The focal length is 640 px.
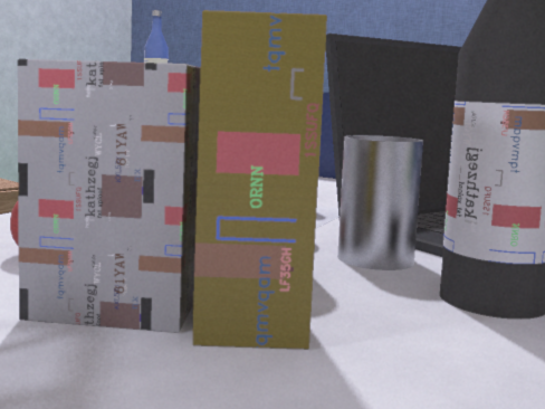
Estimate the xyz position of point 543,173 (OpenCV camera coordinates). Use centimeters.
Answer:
(18.4, -2.2, 45.0)

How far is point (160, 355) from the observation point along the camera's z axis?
36.7cm

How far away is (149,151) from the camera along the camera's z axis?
1.253 feet

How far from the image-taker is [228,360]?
36.7 cm

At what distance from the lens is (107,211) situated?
390 millimetres

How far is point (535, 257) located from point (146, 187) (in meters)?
0.274

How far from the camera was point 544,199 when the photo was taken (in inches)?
17.92

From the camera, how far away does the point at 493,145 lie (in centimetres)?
45.0

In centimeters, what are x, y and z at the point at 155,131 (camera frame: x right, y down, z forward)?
(-7.1, -4.4, 37.9)

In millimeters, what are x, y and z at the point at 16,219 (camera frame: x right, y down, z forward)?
(-217, 13, 525)

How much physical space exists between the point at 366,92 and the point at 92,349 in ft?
1.624

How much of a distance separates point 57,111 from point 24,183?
5.1 cm

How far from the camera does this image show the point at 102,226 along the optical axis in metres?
0.392

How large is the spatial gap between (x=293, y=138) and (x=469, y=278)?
19.1cm

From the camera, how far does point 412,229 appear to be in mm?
580

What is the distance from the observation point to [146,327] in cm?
40.2
